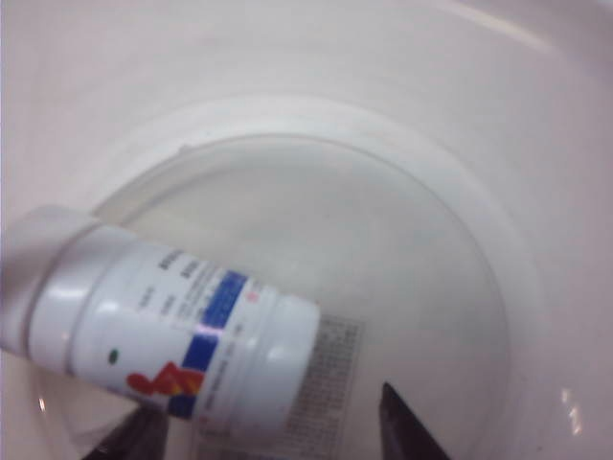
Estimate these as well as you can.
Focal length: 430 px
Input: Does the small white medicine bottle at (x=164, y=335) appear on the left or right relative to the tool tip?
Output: Left.
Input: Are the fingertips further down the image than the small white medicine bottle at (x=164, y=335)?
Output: Yes.
